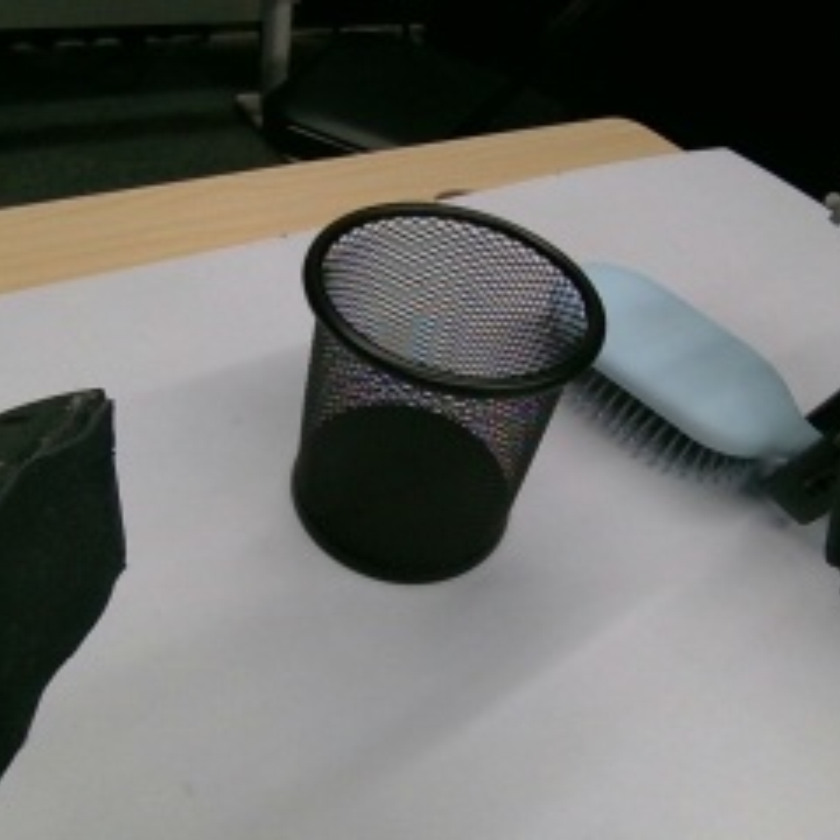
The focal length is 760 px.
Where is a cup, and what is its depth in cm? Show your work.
Pixel: (460, 327)
Endpoints: (437, 578), (460, 208)
Apparent size = √((460 - 437)² + (578 - 208)²) = 371 px
Actual size ≈ 12.6 cm
Distance = focal length × actual size / apparent size = 760 × 12.6 / 371 = 25.8 cm
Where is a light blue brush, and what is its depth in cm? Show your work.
Pixel: (687, 393)
Endpoints: (633, 450), (718, 326)
Apparent size = √((718 - 633)² + (450 - 326)²) = 150 px
Actual size ≈ 6.6 cm
Distance = focal length × actual size / apparent size = 760 × 6.6 / 150 = 33.4 cm
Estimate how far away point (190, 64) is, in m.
1.97
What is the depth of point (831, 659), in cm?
27.6
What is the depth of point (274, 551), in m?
0.26
